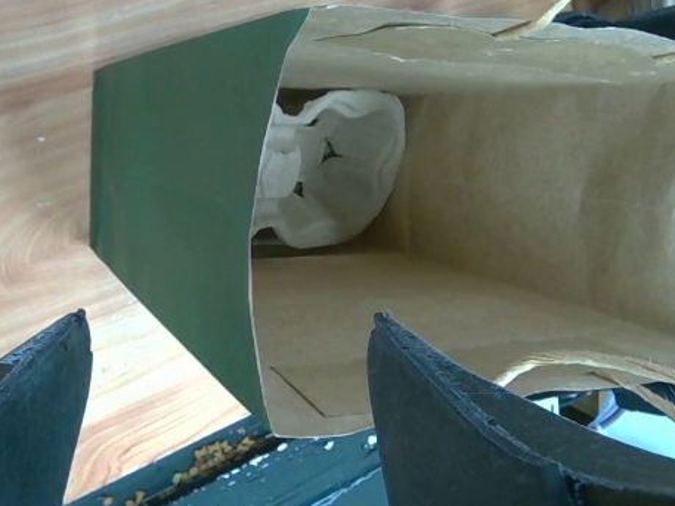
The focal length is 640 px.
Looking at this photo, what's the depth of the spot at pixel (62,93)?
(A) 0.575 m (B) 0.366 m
(B)
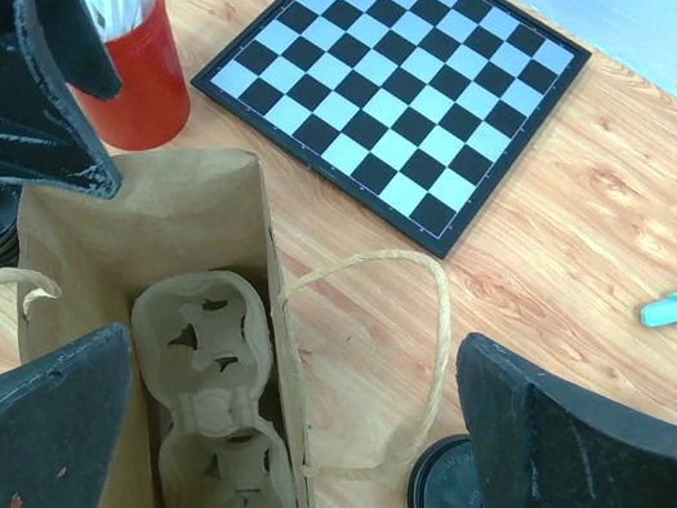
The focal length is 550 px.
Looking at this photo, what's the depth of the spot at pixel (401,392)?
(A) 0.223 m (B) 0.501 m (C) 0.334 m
(B)
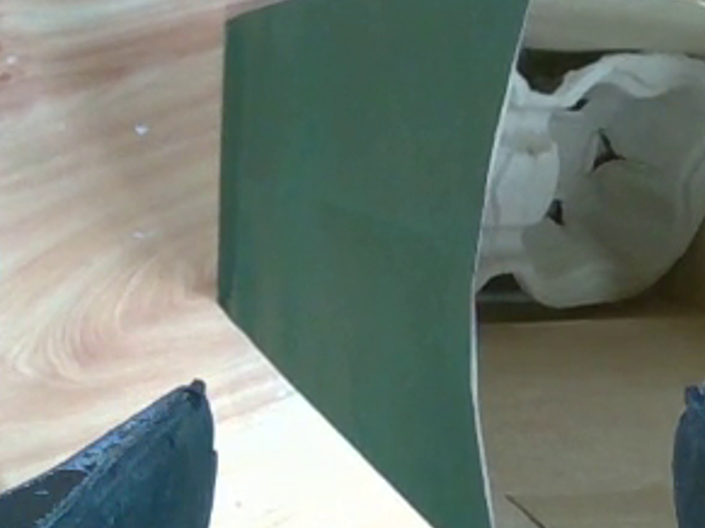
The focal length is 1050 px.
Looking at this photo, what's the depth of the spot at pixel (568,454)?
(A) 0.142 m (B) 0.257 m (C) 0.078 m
(B)
